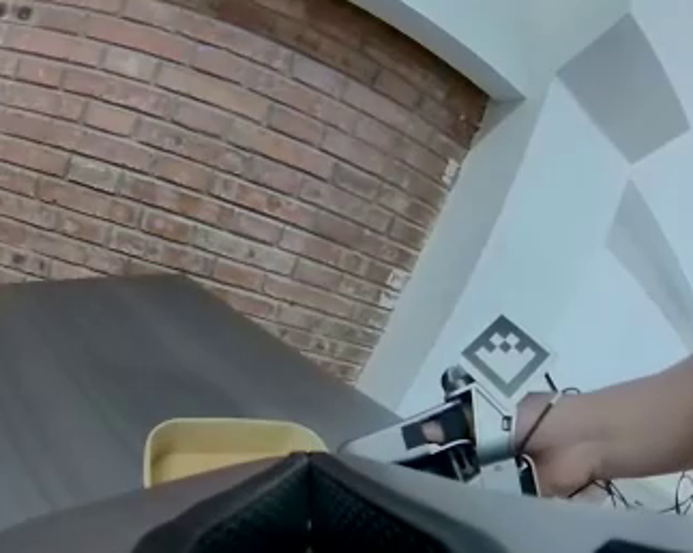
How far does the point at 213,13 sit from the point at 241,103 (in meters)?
0.199

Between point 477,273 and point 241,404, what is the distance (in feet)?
1.775

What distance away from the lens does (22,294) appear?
31.9cm

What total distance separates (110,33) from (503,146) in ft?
2.832

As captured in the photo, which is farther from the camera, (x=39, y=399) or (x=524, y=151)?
(x=524, y=151)

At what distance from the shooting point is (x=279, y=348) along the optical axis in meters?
0.534

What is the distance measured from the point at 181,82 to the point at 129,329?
491 mm

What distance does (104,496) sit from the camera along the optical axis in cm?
17.3

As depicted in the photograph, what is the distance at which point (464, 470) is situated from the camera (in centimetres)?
24.1

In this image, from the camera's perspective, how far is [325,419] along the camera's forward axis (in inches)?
16.03

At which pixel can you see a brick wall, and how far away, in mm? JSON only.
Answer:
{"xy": [46, 110], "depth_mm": 452}

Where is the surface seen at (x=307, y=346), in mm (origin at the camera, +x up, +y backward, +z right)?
(-183, -829, -99)

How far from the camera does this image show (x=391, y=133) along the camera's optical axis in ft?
2.368

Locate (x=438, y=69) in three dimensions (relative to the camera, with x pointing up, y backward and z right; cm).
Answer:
(49.2, -70.4, 22.9)

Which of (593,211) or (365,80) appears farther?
(593,211)

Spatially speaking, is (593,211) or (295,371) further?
(593,211)

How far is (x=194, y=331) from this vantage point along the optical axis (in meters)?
0.460

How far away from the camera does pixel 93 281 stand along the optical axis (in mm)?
445
